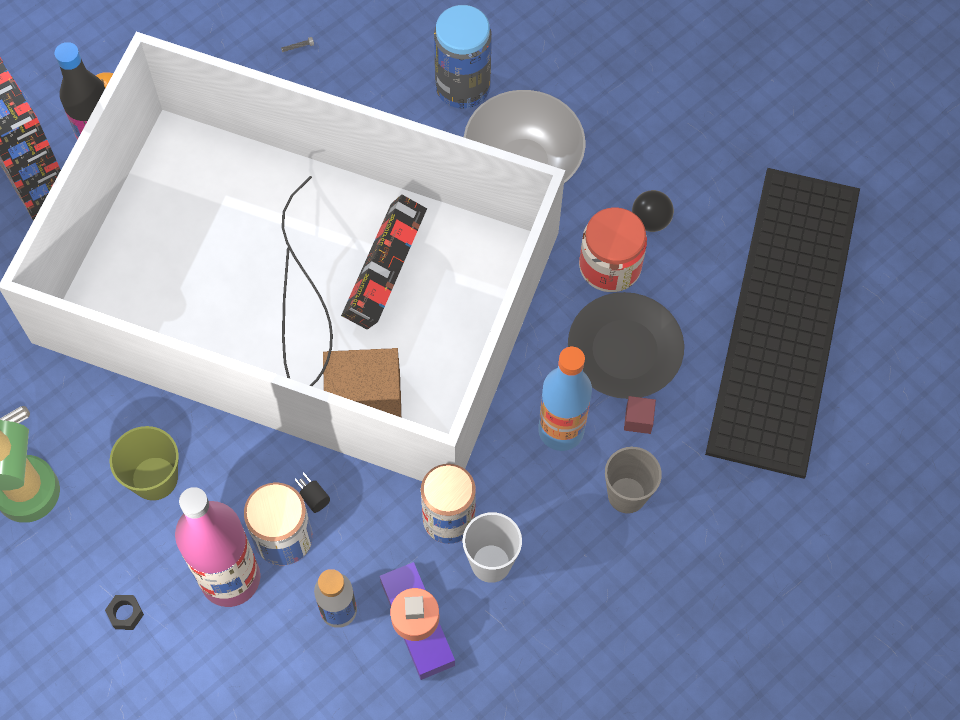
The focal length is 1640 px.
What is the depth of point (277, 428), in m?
2.115
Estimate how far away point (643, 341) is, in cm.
217.1
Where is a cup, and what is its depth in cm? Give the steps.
Pixel: (146, 462)
Edge pixels: (144, 426), (144, 498)
Size in the image = 498 − 426 = 72 px
Real size ≈ 9.2 cm
Depth = focal length × real size / size in the image = 1640 × 9.2 / 72 = 209.6 cm
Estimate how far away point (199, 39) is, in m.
2.359
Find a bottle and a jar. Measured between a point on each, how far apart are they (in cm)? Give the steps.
Bottle: at (335, 598), depth ≈ 192.3 cm
Jar: at (462, 56), depth ≈ 219.6 cm
Gap across the image ≈ 70.3 cm
Depth gap = 219.6 − 192.3 = 27.3 cm
Distance = √(gap across the image² + depth gap²) = √(70.3² + 27.3²) = 75.4 cm
